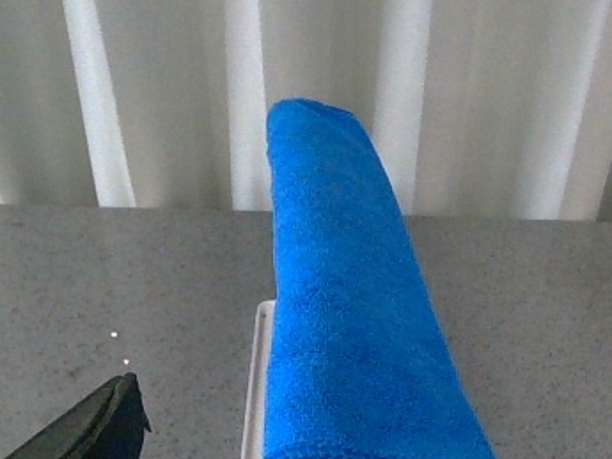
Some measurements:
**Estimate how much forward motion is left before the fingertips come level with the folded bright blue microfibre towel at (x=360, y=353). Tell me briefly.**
About 175 millimetres along the axis.

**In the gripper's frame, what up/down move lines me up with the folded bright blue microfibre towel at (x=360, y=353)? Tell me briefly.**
Move the gripper 126 millimetres down.

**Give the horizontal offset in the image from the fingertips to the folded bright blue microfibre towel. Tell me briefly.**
Something like 7 millimetres to the left.

